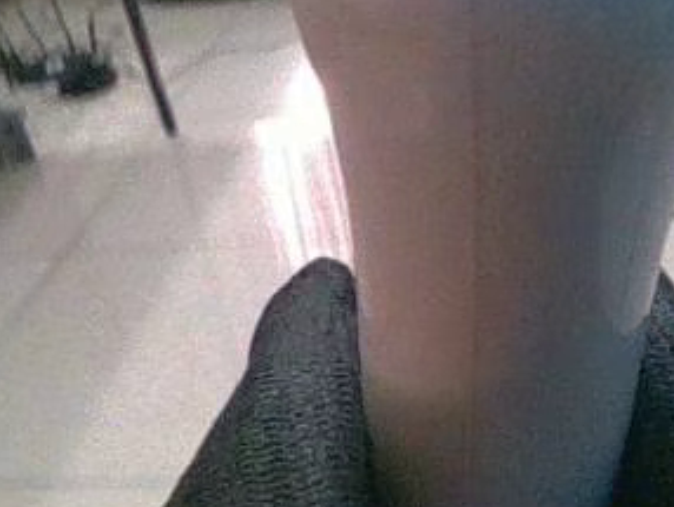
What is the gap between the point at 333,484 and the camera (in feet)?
0.206

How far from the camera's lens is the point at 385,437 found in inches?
2.60

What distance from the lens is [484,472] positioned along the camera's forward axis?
6.3cm

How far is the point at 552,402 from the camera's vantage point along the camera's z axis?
0.196ft

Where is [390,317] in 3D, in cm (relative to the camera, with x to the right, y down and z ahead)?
(0.3, 0.4, 6.0)

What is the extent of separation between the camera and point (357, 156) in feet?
0.187

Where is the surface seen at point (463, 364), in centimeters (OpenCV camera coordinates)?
(0.8, 0.7, 5.9)

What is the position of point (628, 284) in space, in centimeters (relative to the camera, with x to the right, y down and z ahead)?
(1.8, 0.2, 5.7)

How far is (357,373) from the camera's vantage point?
0.071 meters

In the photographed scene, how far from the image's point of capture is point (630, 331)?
6.0cm

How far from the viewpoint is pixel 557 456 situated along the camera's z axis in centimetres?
6.3

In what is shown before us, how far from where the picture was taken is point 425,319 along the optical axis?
0.191 ft
